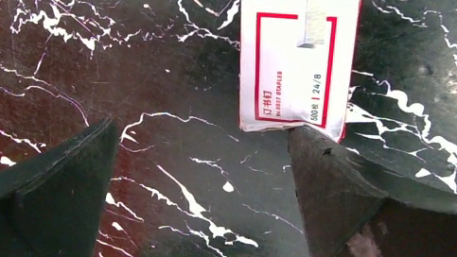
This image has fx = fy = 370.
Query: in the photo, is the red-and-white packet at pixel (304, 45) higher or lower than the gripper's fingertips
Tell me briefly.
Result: The red-and-white packet at pixel (304, 45) is higher in the photo.
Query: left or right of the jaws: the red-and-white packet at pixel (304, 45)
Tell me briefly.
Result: The red-and-white packet at pixel (304, 45)? right.
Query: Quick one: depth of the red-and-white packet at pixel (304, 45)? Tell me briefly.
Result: Looks like 11.9 cm.
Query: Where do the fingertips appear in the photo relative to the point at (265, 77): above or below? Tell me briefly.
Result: In the photo, the fingertips are below the point at (265, 77).
